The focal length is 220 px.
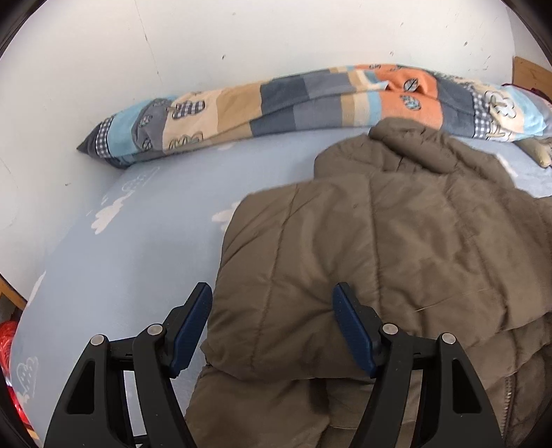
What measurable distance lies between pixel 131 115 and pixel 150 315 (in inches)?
23.63

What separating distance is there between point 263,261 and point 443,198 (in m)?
0.15

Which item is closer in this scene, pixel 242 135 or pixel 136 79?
pixel 242 135

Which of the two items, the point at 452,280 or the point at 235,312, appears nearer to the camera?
the point at 452,280

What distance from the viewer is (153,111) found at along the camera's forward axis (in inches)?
18.81

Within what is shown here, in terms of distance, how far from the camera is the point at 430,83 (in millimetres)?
349

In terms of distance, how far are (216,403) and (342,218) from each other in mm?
157

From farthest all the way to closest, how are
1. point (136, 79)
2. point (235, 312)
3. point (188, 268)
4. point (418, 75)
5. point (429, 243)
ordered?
point (136, 79), point (418, 75), point (188, 268), point (235, 312), point (429, 243)

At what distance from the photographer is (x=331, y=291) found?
4.59 inches

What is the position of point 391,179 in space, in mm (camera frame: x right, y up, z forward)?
(103, 41, 171)

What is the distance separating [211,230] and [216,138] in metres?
0.33

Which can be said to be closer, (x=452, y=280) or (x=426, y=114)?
(x=452, y=280)

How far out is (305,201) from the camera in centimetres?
17.7

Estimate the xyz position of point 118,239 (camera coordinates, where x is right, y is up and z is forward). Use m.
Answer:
(-0.296, -0.027, 0.328)

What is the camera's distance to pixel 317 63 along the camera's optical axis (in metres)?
0.71

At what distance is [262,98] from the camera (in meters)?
0.46

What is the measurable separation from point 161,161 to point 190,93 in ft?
0.76

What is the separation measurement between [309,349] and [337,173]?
0.19 meters

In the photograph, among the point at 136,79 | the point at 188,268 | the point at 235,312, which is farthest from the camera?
the point at 136,79

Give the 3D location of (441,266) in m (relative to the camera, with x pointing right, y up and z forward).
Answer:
(0.095, -0.024, 0.096)

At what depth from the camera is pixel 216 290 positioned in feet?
0.51

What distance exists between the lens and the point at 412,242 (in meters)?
0.11

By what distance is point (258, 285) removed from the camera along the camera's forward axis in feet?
0.45
